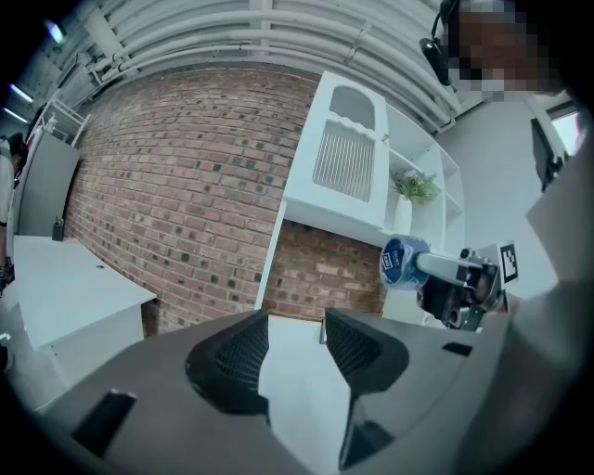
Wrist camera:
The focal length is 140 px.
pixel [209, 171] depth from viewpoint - 62.1 cm
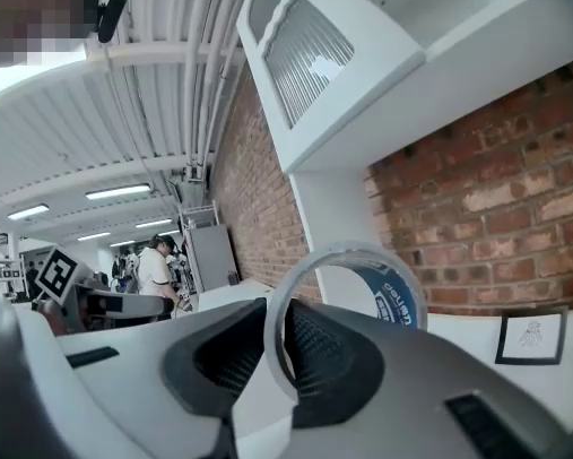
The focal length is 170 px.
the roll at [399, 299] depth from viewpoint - 11.5 cm
